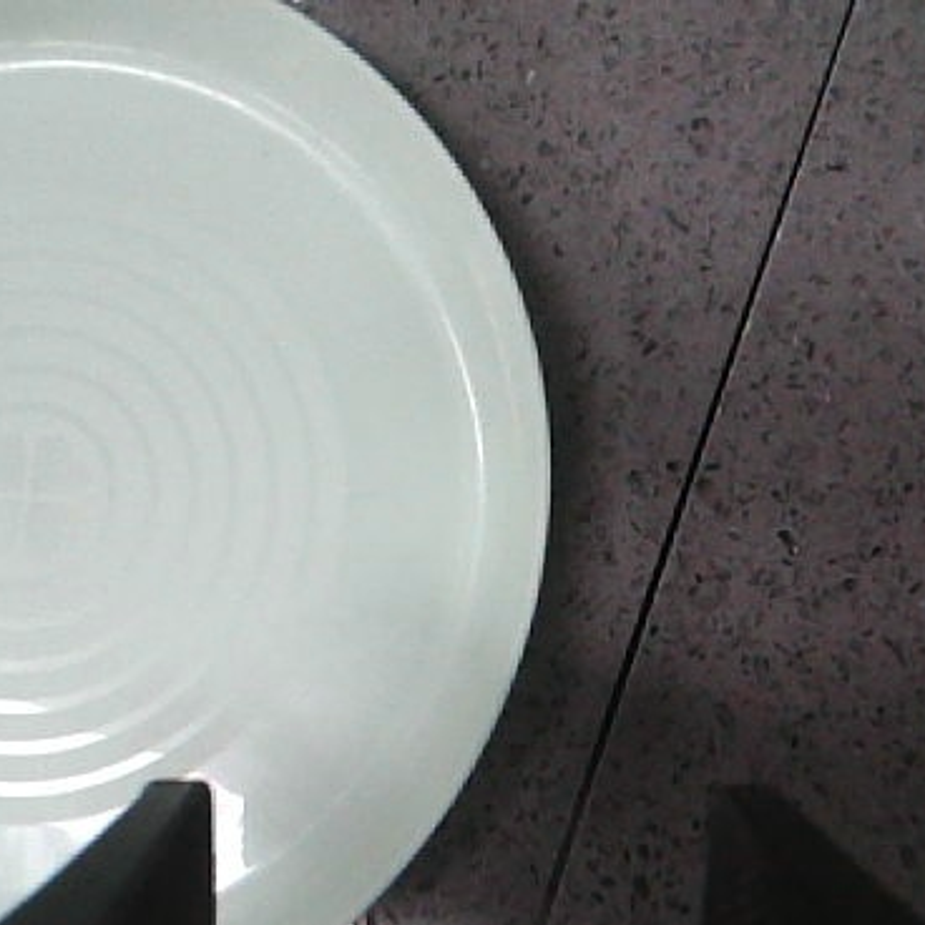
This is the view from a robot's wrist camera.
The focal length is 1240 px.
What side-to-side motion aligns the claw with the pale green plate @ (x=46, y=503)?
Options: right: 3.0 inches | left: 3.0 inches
left: 3.0 inches

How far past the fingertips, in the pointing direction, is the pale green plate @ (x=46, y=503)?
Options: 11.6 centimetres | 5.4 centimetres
11.6 centimetres

